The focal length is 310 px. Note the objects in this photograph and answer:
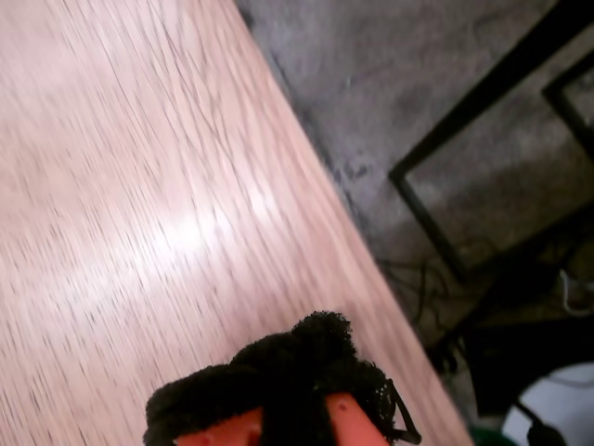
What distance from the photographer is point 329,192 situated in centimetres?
11.2

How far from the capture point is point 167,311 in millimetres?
110
